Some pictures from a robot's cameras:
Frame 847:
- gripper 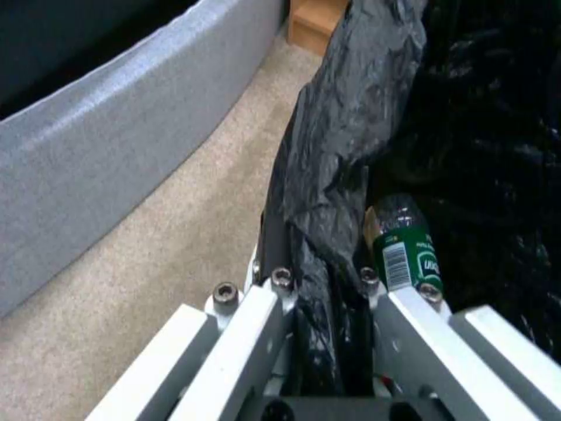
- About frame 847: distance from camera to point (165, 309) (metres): 0.43
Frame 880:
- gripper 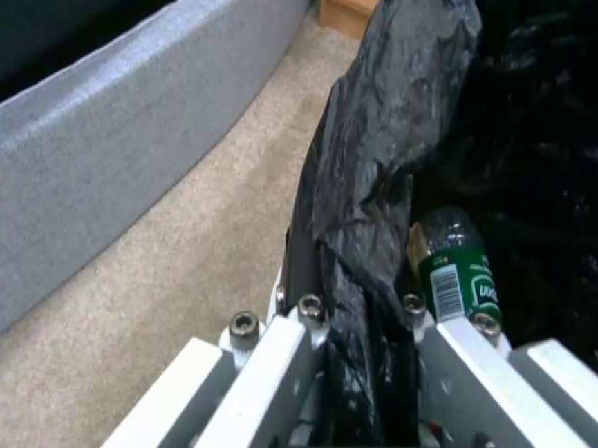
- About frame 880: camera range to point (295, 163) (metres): 0.59
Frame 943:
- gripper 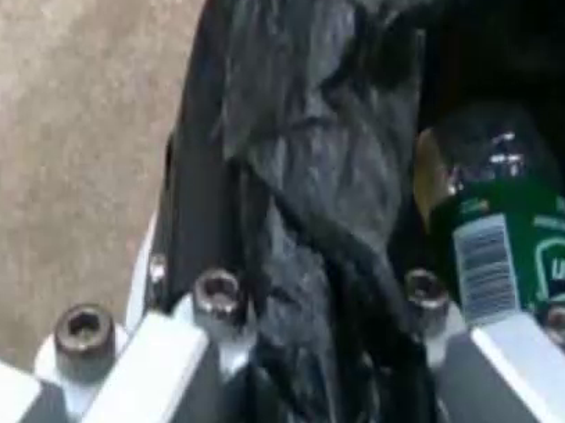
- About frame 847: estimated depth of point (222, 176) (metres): 0.57
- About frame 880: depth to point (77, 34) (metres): 0.39
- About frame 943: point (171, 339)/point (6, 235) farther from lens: point (6, 235)
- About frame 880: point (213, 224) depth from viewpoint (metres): 0.52
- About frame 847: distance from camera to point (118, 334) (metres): 0.41
